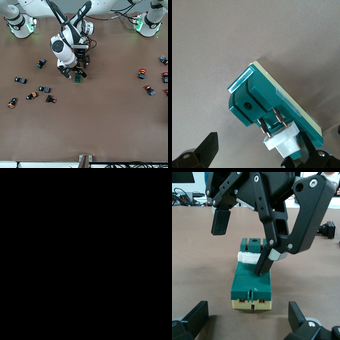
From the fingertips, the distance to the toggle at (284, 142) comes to 4.0 centimeters.
